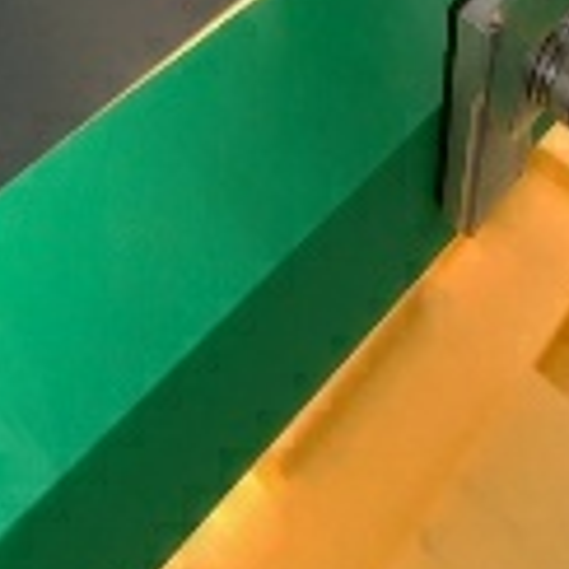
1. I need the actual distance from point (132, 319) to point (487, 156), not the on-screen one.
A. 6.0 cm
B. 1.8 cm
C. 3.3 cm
A
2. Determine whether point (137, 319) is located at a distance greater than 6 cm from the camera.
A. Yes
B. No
A
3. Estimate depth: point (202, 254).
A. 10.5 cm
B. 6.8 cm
A
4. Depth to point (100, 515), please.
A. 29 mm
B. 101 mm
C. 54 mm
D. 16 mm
B
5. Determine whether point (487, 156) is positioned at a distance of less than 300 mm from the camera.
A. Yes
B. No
A
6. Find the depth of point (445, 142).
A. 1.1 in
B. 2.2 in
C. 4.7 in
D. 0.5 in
C
